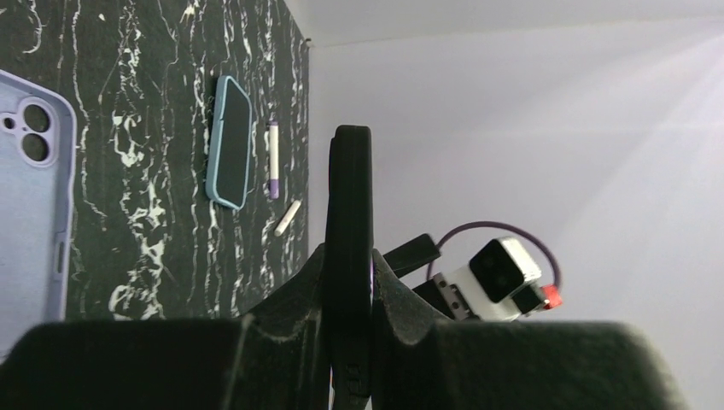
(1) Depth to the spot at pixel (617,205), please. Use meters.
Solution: 0.74m
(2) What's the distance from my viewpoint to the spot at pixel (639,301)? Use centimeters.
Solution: 72cm
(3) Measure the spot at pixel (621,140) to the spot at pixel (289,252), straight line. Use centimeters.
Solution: 71cm
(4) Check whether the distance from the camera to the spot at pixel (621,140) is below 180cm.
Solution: Yes
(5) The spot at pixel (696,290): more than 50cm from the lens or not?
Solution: Yes
